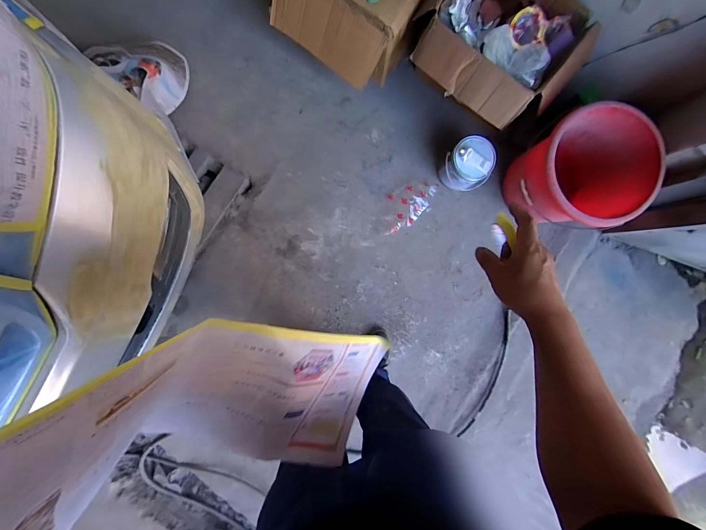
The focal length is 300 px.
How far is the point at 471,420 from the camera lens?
125.4 cm

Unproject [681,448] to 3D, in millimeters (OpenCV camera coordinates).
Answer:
(1670, 934, 1551)

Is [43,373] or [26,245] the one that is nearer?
[26,245]

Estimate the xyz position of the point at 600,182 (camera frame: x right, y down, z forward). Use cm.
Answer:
(90.5, -30.3, 111.6)

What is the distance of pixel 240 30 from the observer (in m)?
1.21

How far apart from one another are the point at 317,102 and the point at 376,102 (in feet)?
0.79

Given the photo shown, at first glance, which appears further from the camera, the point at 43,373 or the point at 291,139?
the point at 291,139

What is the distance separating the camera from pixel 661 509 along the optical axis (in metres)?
0.27

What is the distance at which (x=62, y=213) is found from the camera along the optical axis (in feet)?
1.47

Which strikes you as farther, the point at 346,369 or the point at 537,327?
the point at 346,369

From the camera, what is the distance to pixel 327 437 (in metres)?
0.62

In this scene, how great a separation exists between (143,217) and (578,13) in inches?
50.87

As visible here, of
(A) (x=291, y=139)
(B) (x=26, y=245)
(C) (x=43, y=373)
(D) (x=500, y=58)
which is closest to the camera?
(B) (x=26, y=245)

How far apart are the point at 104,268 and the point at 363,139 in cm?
99.7

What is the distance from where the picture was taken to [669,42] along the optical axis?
2.793 feet

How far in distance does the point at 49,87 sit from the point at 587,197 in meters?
1.51

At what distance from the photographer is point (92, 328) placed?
0.54 m

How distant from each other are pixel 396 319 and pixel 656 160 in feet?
3.20

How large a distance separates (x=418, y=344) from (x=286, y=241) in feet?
2.22

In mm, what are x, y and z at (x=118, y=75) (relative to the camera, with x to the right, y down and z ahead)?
(-715, -580, 931)

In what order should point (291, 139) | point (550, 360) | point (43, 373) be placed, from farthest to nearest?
1. point (291, 139)
2. point (43, 373)
3. point (550, 360)

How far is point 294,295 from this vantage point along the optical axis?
119.7 cm

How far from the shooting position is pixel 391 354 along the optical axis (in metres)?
1.22
